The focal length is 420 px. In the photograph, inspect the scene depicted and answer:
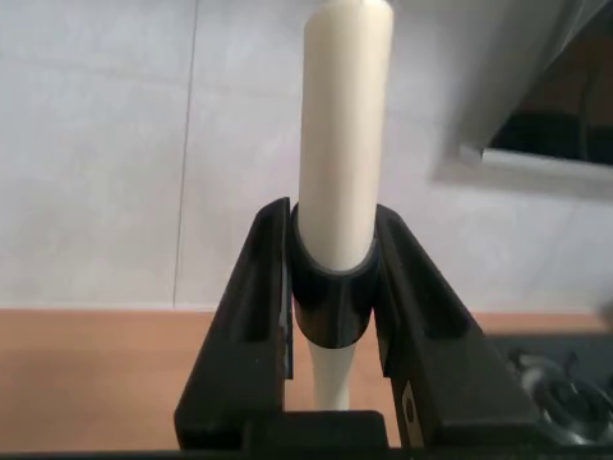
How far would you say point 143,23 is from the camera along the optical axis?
52.1cm

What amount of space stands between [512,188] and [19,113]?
2.465ft

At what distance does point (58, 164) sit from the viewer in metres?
0.585

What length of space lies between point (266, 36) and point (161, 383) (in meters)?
0.498

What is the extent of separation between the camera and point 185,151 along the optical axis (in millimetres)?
621

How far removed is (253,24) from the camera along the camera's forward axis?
0.549m

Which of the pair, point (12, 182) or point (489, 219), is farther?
point (489, 219)

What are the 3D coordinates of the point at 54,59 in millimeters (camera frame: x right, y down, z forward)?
(-320, -216, 518)

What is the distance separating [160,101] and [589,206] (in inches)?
29.26

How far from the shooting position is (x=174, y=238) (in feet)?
2.271

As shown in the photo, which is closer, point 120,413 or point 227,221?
point 120,413

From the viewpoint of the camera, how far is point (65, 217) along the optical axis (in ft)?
2.067

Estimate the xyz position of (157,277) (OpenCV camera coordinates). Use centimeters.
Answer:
(-26.4, 8.5, 72.9)

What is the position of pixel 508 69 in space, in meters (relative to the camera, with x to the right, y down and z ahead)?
(0.284, -0.225, 0.591)

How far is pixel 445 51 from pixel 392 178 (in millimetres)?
199

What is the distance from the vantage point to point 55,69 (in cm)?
52.5

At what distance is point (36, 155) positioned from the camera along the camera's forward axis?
0.571 metres

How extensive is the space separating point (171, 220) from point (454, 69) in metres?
0.480

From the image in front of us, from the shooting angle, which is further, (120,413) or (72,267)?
(72,267)

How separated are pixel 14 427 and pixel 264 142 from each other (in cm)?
48.3

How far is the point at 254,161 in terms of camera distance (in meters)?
0.654
